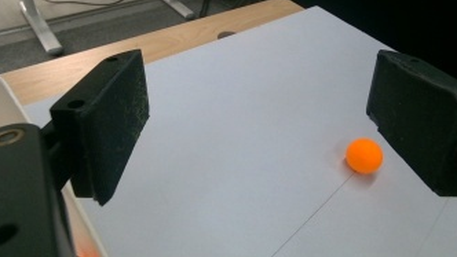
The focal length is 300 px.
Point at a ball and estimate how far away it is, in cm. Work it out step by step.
Pixel: (364, 155)
Edges: (364, 138), (364, 175)
Size in the image = 175 − 138 = 37 px
Physical size ≈ 4.2 cm
Distance from the camera = focal length × physical size / size in the image = 300 × 4.2 / 37 = 34.1 cm
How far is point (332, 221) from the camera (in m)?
0.30
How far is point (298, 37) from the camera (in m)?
0.57
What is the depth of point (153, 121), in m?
0.36
